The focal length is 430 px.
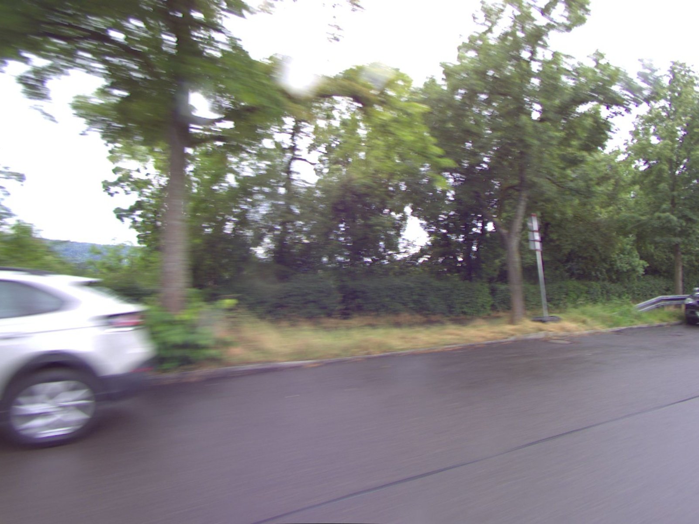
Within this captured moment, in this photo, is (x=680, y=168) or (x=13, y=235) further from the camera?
(x=680, y=168)

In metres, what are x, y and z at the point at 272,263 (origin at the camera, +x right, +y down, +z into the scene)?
(-2.24, 0.06, 12.47)

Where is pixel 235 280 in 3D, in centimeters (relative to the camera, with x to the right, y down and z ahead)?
(-310, 49, 1151)

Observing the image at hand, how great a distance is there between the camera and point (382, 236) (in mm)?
13228

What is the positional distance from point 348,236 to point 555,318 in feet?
20.5

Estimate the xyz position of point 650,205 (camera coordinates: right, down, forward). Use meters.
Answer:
(10.31, -1.87, 15.23)

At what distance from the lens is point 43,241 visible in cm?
1234

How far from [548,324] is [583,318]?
150cm

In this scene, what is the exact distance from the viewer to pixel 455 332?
9.62 m

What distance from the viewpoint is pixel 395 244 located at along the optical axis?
1476cm

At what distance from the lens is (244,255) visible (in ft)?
38.1

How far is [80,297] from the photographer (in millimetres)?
3896

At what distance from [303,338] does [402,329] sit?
3.20 metres

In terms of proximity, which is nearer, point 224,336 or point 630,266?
point 224,336

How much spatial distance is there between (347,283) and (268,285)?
270 centimetres

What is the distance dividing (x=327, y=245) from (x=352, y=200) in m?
1.98

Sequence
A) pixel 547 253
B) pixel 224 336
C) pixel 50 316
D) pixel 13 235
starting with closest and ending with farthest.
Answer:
pixel 50 316, pixel 224 336, pixel 13 235, pixel 547 253

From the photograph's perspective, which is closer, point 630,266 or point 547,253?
point 547,253

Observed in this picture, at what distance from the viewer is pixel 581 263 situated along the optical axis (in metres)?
20.9

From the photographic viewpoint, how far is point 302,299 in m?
12.0

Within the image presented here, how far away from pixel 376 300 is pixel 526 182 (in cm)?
525

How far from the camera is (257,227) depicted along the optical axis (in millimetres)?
12020

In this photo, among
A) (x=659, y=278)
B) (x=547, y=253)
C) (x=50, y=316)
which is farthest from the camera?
(x=659, y=278)
